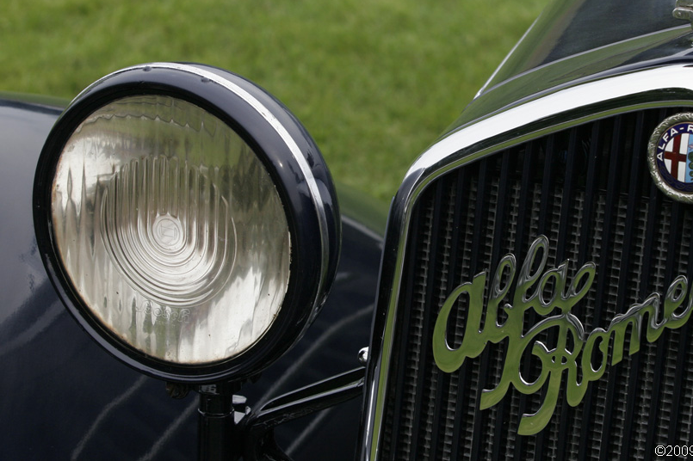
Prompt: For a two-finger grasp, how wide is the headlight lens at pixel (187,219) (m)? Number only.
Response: 0.221

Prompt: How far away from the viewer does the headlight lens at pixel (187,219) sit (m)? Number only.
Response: 1.140

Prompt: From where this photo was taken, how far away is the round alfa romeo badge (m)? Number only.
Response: 1.048

